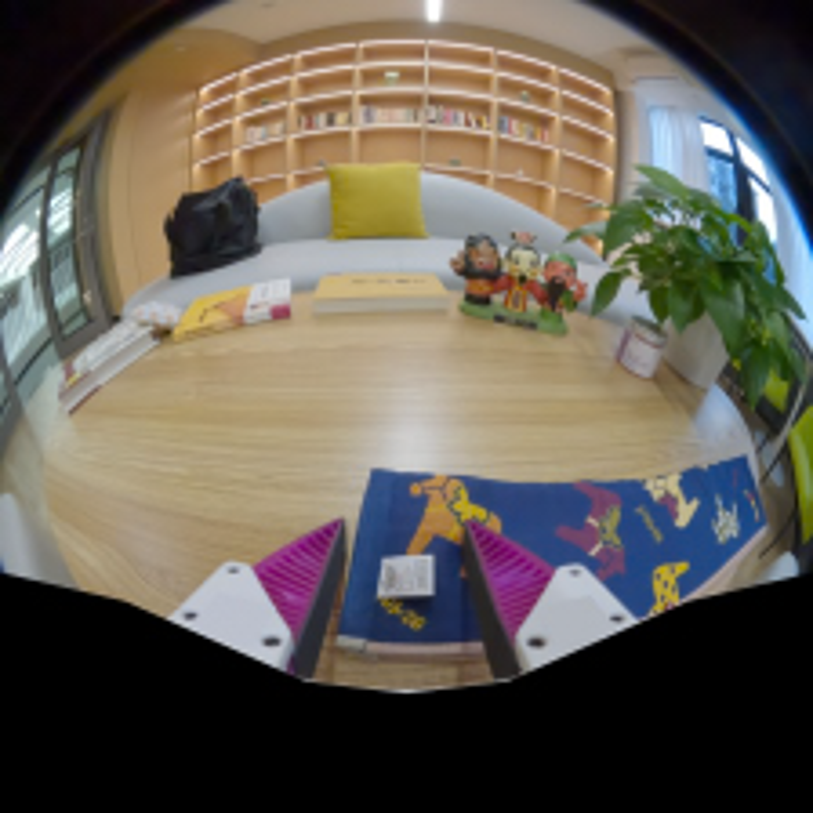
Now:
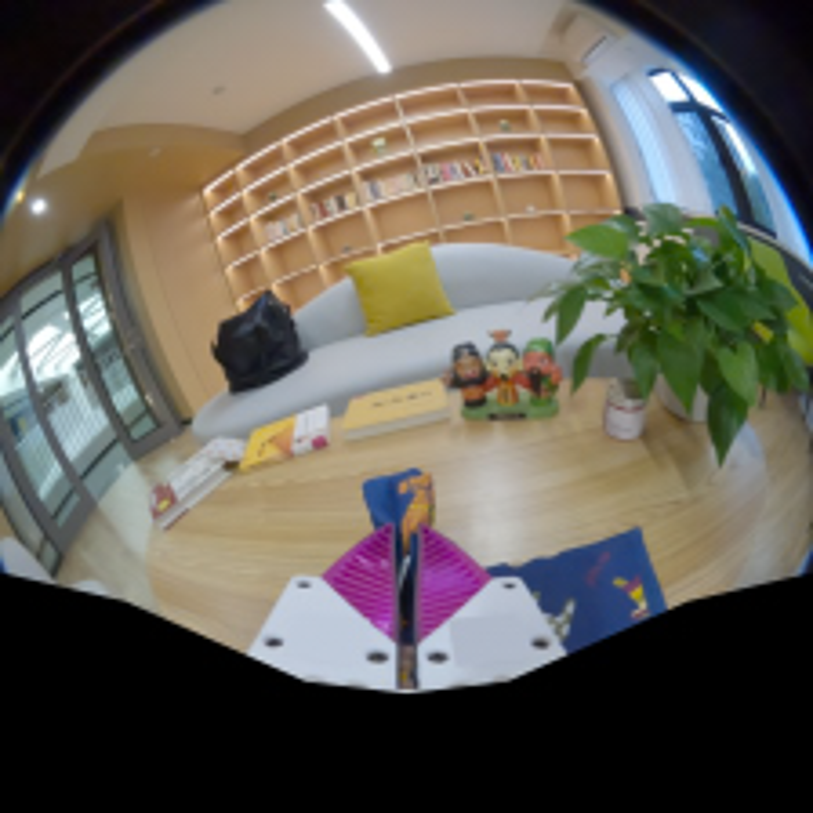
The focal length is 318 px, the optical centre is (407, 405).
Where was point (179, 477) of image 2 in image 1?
[97, 347]
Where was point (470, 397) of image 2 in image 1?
[475, 292]
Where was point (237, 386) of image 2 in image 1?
[180, 269]
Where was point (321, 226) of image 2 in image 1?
[302, 137]
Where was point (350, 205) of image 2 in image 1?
[339, 123]
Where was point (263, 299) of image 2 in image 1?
[231, 183]
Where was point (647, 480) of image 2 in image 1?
[667, 418]
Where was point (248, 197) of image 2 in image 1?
[241, 100]
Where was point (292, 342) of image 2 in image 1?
[250, 229]
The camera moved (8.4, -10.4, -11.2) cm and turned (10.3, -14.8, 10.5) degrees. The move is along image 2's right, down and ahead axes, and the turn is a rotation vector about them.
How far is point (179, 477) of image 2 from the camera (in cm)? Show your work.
Match in image 1: (97, 347)
Lens distortion: too large to triangulate
Depth by eye ≈ 56.7 cm
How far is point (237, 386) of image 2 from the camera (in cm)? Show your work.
Match in image 1: (180, 269)
Lens distortion: too large to triangulate
Depth by eye ≈ 123.0 cm
